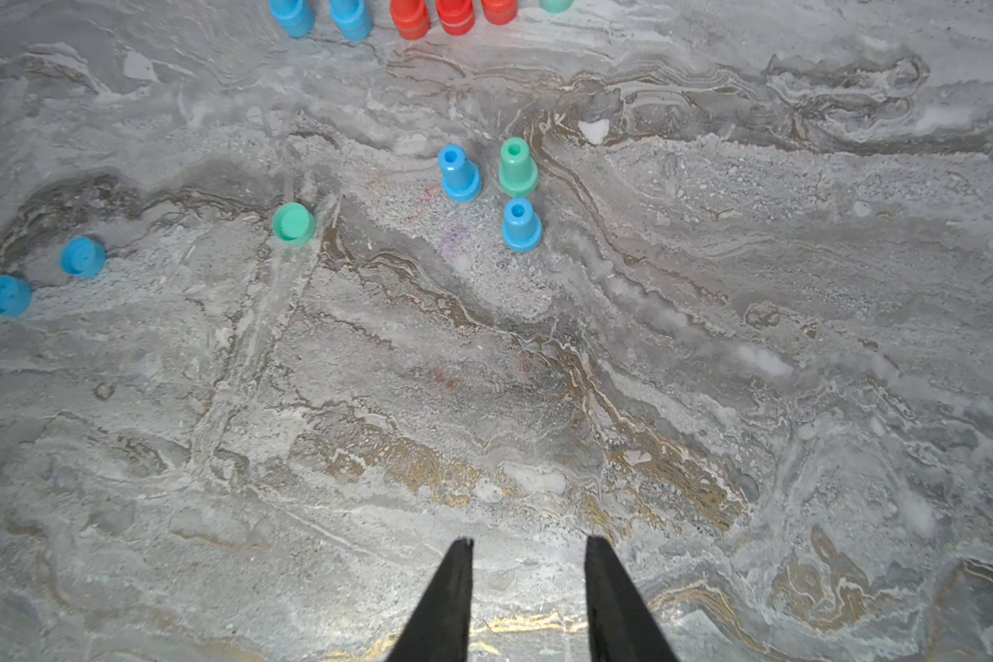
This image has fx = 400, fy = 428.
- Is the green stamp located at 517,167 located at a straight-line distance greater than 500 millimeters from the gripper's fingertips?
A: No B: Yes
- A: No
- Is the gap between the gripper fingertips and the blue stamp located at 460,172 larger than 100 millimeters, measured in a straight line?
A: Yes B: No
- A: Yes
